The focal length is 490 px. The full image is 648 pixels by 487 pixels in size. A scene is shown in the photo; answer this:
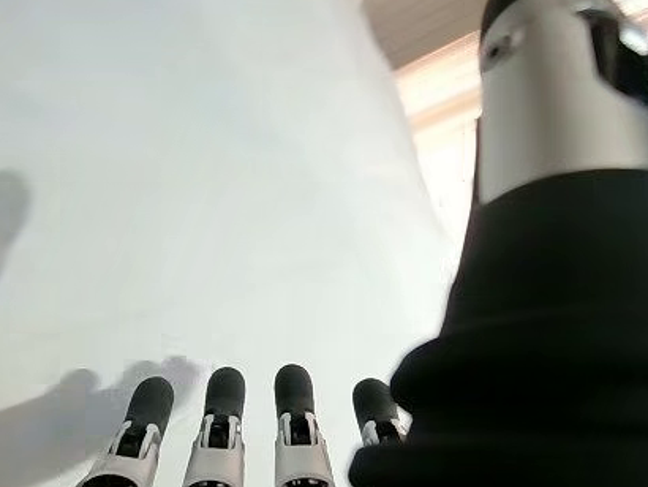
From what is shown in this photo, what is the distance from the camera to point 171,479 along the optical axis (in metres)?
0.207

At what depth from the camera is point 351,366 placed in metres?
0.369

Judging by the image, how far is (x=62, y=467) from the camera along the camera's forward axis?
0.182 m

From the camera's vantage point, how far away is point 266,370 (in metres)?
0.277
